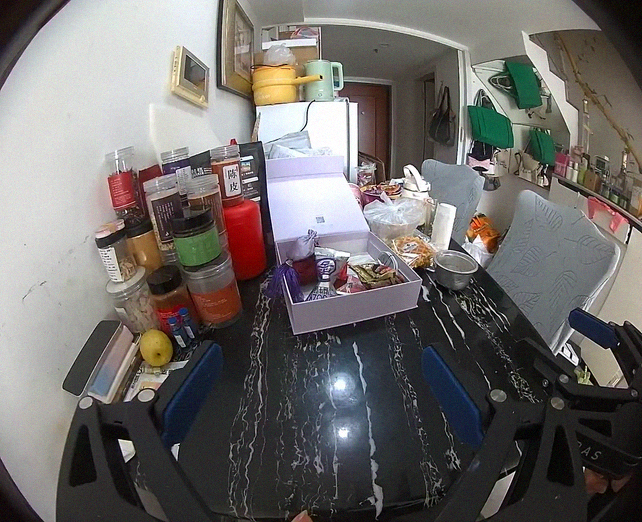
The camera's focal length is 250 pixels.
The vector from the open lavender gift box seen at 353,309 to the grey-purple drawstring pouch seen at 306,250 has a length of 139mm.
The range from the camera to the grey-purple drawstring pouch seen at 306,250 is 441mm.
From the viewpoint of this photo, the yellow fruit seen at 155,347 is 282mm away.
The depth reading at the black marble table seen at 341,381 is 294mm.
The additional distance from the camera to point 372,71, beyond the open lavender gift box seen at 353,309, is 2203mm.
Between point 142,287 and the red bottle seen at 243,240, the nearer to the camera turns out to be point 142,287.
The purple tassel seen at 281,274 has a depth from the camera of 407mm.
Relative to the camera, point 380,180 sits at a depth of 1238mm.
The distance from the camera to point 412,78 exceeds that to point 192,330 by 2064mm.
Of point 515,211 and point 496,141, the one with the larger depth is point 496,141.
